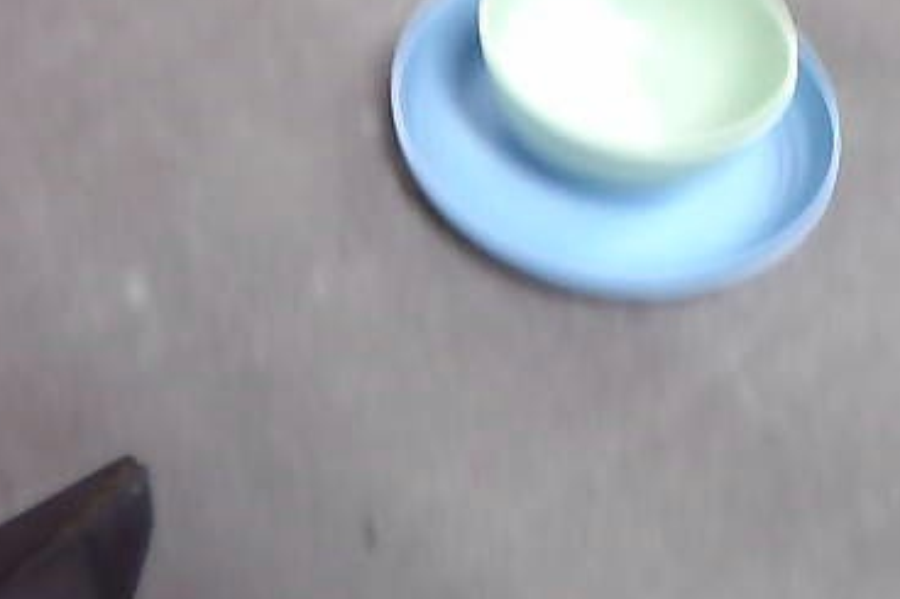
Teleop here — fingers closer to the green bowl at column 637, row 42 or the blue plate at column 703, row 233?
the blue plate

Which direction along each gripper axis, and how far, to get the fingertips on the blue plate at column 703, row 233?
right 5.7 cm, down 10.2 cm, forward 33.6 cm

